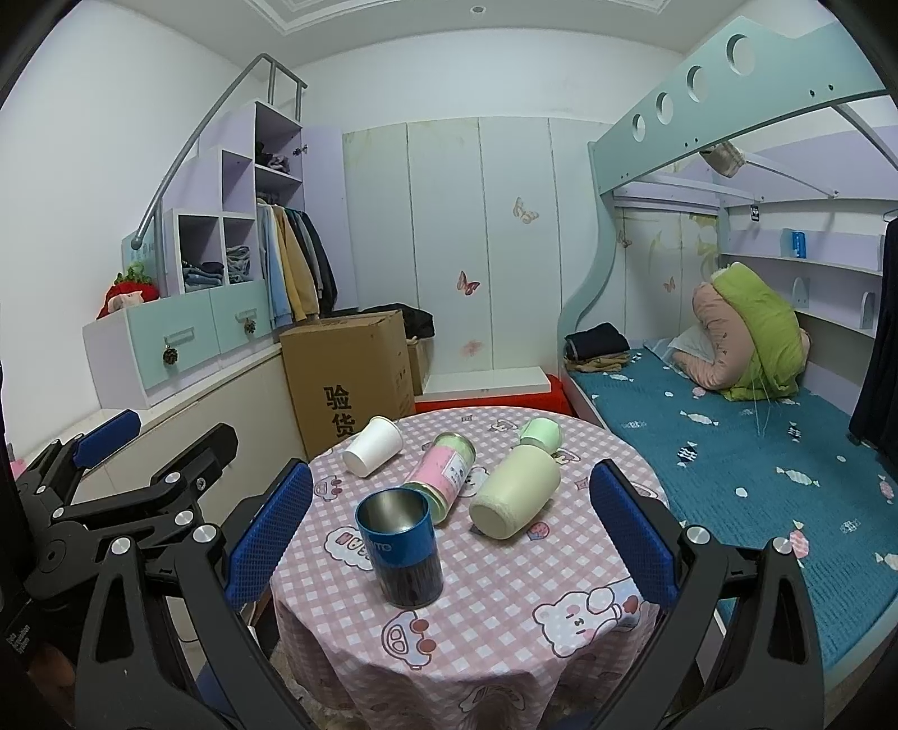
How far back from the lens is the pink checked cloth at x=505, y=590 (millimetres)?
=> 287 mm.
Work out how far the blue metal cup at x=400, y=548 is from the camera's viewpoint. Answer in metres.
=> 0.248 m.
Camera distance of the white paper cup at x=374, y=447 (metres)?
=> 0.515 m.
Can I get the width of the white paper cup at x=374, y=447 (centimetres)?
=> 6.4 cm.
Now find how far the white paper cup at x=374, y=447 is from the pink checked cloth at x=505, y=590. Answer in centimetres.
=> 30.1 cm.
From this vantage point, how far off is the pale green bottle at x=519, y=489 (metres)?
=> 0.355 m.
